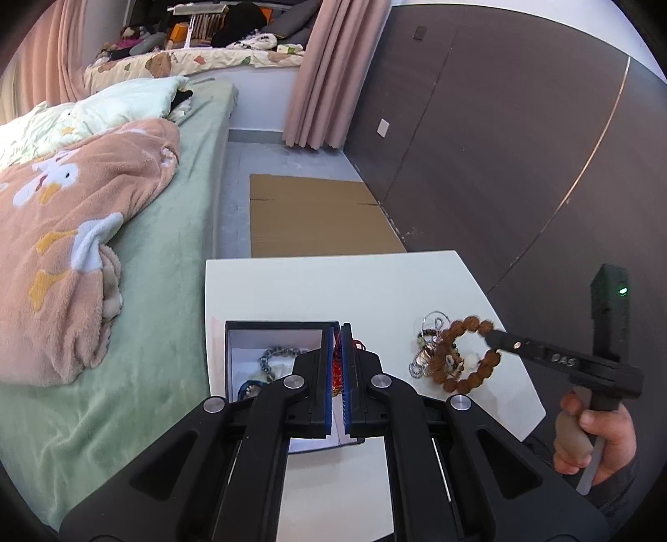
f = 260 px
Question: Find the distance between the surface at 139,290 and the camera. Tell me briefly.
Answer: 25.2 cm from the camera.

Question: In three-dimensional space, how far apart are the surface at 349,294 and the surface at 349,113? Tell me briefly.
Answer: Best guess: 155.3 cm.

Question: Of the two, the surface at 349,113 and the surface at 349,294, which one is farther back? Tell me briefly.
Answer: The surface at 349,113, I'd say.

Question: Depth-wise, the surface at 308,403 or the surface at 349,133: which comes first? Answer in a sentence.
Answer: The surface at 308,403 is nearer.

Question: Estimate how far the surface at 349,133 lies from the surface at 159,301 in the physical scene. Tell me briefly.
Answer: Around 176.4 cm.

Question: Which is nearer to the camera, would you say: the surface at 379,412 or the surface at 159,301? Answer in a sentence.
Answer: The surface at 379,412 is closer.

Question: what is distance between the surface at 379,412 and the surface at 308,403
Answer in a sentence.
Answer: The distance is about 2.2 cm.

